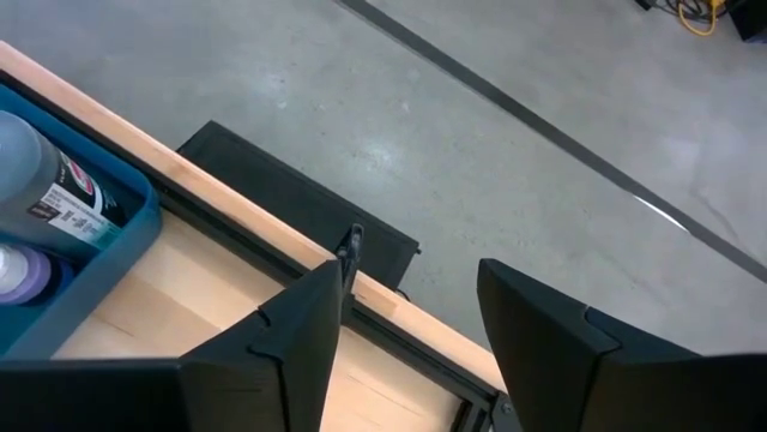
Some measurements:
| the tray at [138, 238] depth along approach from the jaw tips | 15.0 cm. |
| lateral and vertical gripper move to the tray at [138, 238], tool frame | 18.0 cm left, 5.5 cm down. |
